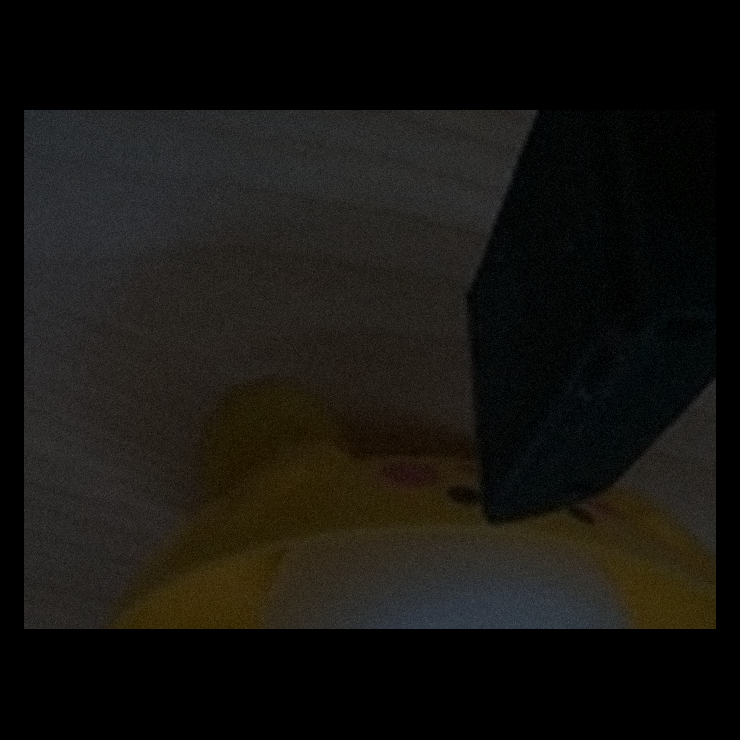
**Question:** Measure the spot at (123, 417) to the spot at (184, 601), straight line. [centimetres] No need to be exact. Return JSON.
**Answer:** {"result_cm": 4}

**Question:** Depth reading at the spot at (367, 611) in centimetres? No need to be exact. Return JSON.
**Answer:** {"result_cm": 18}

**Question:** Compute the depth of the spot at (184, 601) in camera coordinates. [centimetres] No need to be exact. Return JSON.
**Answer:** {"result_cm": 20}

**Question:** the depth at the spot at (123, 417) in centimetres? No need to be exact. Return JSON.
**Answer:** {"result_cm": 22}

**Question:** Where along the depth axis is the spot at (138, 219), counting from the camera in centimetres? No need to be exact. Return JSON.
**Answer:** {"result_cm": 20}

